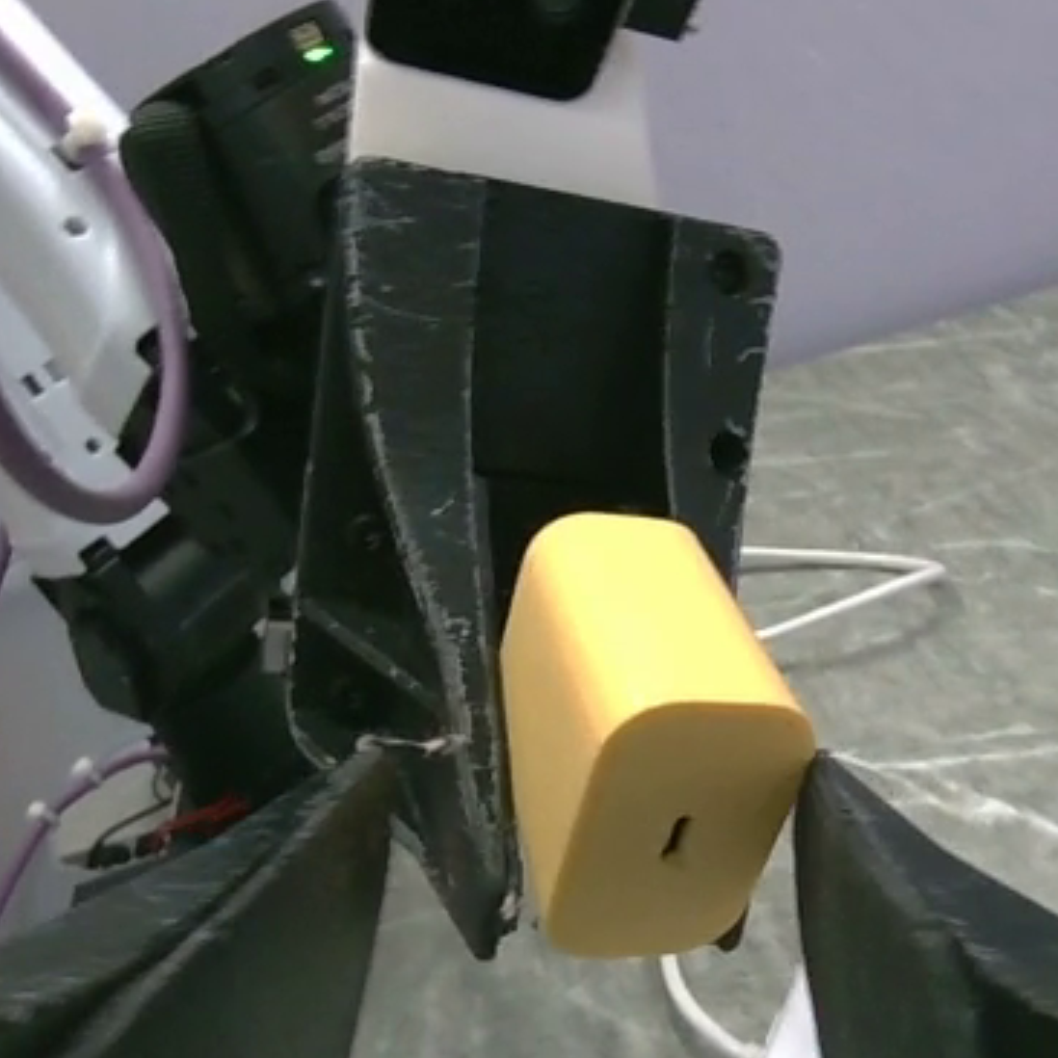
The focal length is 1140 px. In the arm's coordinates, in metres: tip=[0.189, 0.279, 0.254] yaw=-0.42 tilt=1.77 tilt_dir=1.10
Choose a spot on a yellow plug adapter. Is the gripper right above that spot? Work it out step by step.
Yellow plug adapter: at (657, 735)
Spot straight below the gripper: (584, 776)
Offset right in the image ~ 0.014 m
Offset up in the image ~ -0.014 m (as if seen from straight overhead; perspective puts the point's pixel above the landing spot)
Image right, in the arm's axes = (cos(yaw), sin(yaw)) = (cos(-0.42), sin(-0.42)) = (0.913, -0.408)
Image up, in the arm's axes = (-sin(yaw), cos(yaw)) = (0.408, 0.913)
Move = offset right * image right + offset up * image up = 0.014 * (0.913, -0.408) + (-0.014) * (0.408, 0.913) = (0.007, -0.018) m
Target = tip + move = (0.189, 0.279) + (0.007, -0.018) = (0.196, 0.261) m
Distance to move = sqrt(0.007**2 + (-0.018)**2) = 0.019 m
Lined up (within 0.02 m)? 0.019 < 0.02, so yes
